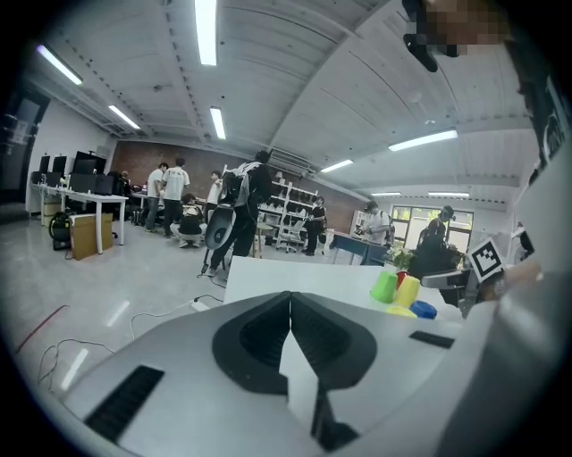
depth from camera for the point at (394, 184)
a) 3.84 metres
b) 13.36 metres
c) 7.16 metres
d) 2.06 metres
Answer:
a
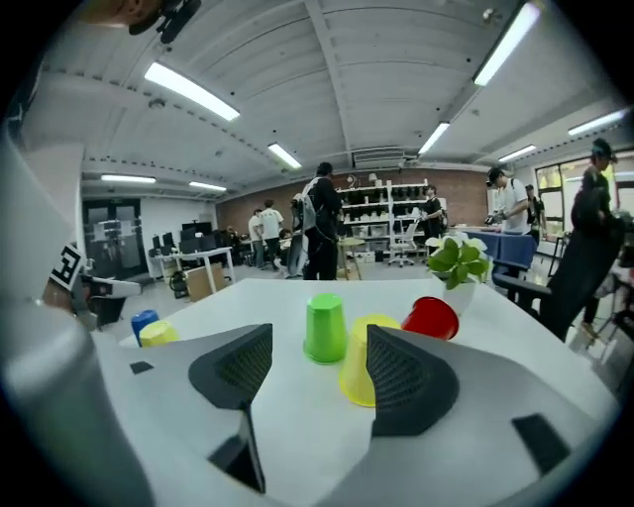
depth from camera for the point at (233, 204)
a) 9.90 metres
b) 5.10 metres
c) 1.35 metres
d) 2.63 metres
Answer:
b
